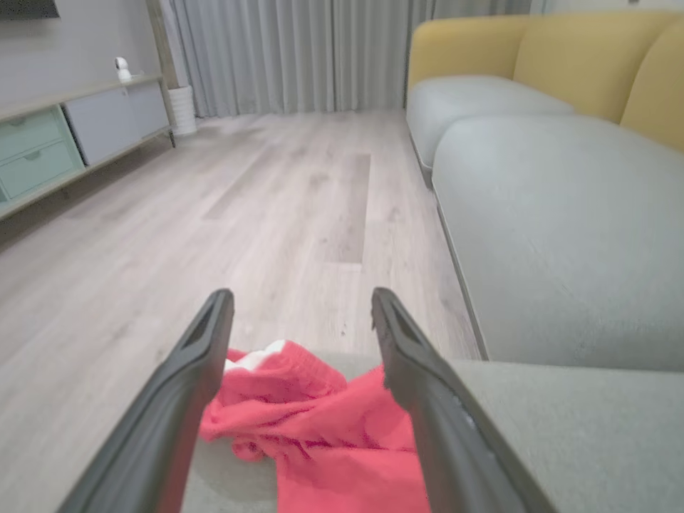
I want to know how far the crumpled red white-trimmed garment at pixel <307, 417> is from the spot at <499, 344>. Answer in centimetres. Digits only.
51

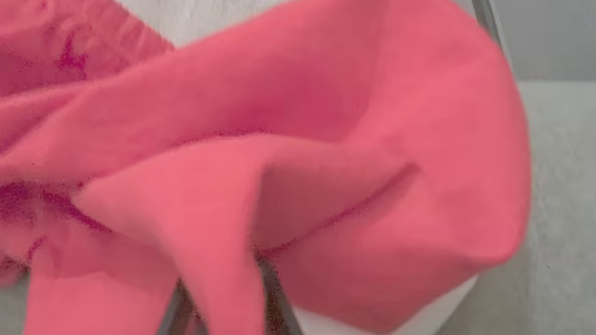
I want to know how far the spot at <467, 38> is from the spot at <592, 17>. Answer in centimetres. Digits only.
38

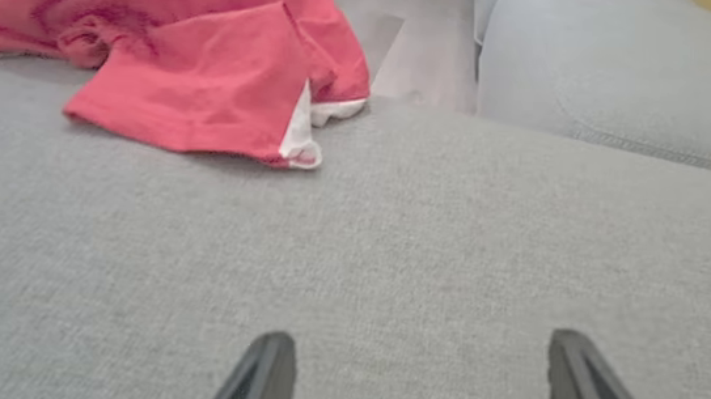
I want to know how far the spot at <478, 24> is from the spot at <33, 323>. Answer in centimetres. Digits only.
182

